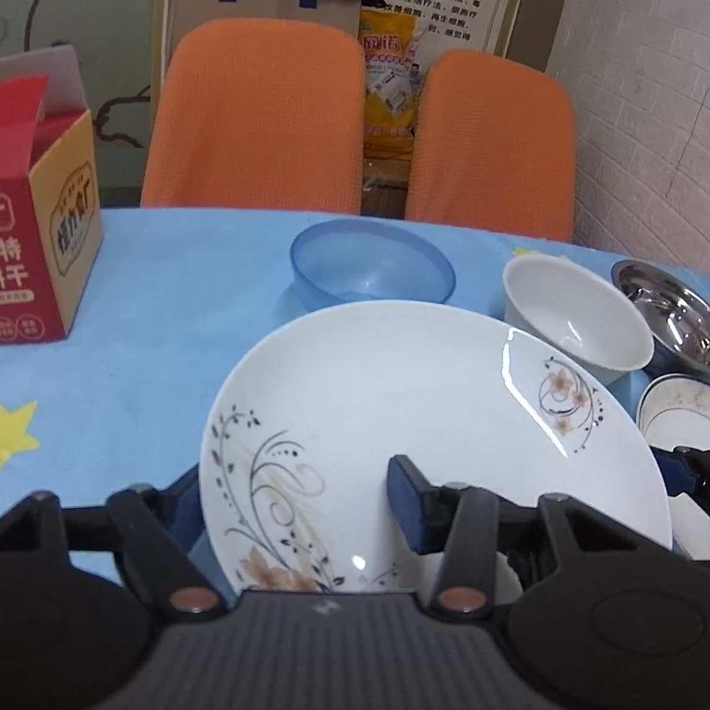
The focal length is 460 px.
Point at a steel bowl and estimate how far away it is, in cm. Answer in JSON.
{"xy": [679, 321], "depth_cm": 32.1}
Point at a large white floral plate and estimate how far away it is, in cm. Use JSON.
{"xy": [415, 414], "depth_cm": 18.4}
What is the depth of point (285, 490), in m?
0.149
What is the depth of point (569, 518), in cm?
8.5
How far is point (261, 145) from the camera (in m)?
0.695
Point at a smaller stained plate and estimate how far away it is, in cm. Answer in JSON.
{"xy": [702, 414], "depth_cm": 25.4}
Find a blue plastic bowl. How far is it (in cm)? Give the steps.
Location: (371, 269)
Endpoints: (291, 267), (446, 257)
Size in the image = √((446 − 291)² + (267 − 257)²) = 155 px
True size ≈ 9.8 cm
Depth = focal length × true size ÷ size in the image = 460 × 9.8 ÷ 155 = 29.1 cm
